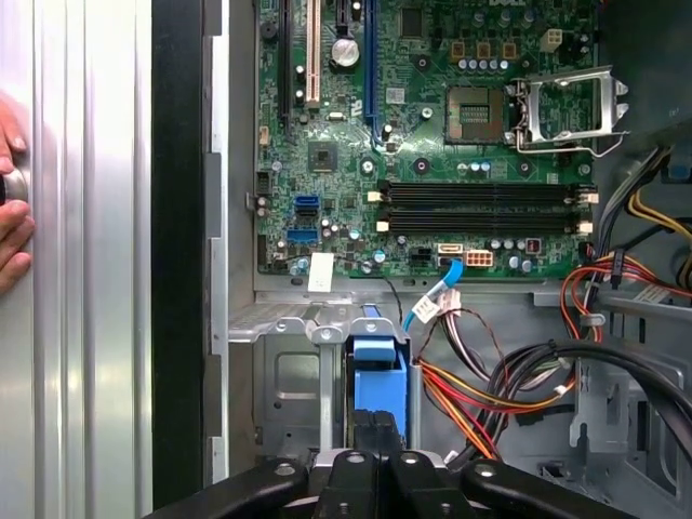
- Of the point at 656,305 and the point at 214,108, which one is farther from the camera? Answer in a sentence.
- Looking at the point at 214,108 and the point at 656,305, the one further back is the point at 656,305.
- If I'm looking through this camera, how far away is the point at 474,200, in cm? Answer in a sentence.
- Seen from the camera, the point at 474,200 lies at a depth of 30.4 cm.
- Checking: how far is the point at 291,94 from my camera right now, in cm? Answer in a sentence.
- Looking through the camera, the point at 291,94 is about 30.6 cm away.
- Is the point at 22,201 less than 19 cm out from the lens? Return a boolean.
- False
